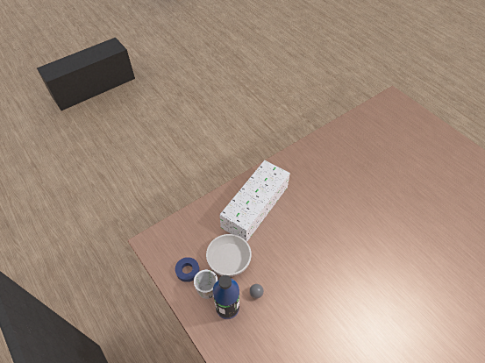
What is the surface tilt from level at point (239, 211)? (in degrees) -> 0
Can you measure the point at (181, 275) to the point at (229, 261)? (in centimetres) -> 14.4
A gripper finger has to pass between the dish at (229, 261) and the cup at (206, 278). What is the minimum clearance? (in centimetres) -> 1.4
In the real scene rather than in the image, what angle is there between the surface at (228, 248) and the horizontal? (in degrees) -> 1
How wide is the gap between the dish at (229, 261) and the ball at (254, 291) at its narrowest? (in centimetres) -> 4.7
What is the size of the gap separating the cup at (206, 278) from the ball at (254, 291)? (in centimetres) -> 8.7
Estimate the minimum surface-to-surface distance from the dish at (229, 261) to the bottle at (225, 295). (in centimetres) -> 4.7
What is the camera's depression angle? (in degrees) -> 54
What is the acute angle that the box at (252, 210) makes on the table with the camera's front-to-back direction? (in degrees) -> 34
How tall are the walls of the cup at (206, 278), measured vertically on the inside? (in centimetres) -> 5.9
